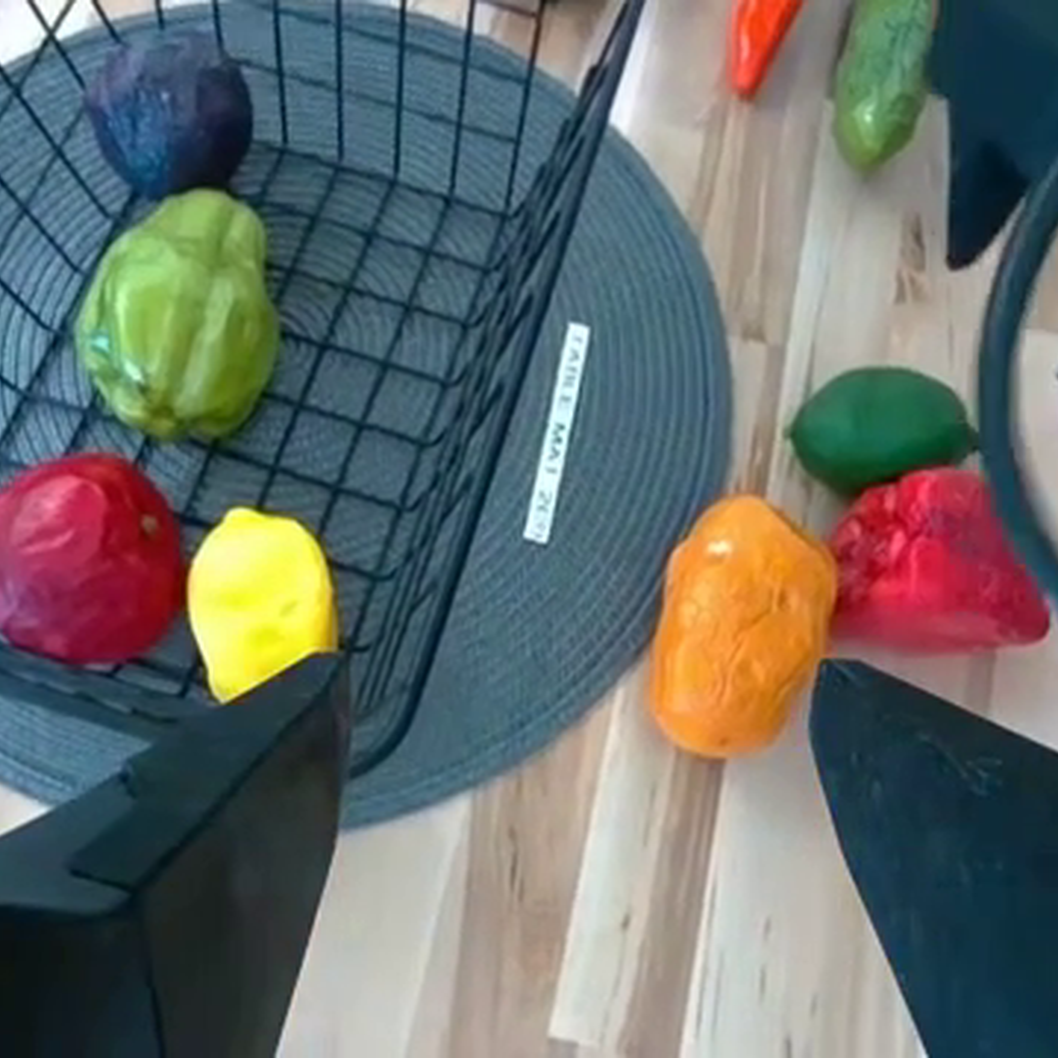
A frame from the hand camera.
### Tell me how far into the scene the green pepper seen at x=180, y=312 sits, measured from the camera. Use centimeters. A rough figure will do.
31 cm

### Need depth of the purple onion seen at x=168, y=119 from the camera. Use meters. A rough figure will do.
0.35 m

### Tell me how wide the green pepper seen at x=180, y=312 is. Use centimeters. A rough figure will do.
6 cm

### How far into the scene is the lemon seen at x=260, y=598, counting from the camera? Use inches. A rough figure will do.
12 in

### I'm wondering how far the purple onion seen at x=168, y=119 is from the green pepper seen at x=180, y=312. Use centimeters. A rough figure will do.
9 cm

